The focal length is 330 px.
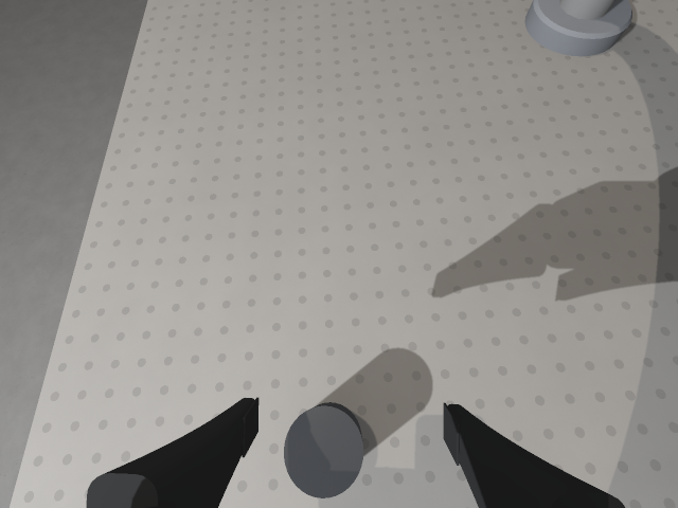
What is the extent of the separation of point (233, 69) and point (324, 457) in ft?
1.141

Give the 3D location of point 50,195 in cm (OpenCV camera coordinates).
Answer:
(-94.4, -19.2, 106.4)

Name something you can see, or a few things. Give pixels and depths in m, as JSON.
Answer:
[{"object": "cylinder", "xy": [324, 450], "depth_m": 0.162}]

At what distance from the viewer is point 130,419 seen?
0.210 meters

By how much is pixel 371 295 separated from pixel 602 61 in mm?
321

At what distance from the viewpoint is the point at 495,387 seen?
8.16 inches

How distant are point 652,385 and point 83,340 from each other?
1.244 ft

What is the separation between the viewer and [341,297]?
0.234 m

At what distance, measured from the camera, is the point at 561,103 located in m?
0.293

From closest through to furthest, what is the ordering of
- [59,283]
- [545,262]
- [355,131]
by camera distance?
[545,262] < [355,131] < [59,283]

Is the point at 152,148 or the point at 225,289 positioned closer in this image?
the point at 225,289

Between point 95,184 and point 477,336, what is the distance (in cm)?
126.7

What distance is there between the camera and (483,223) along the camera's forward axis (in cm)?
25.1

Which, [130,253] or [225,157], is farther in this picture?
[225,157]

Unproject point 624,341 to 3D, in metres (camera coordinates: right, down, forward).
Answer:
(0.188, 0.058, 0.214)

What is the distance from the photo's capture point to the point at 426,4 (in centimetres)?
35.3

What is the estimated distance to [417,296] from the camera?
232 millimetres

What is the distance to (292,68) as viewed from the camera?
325mm
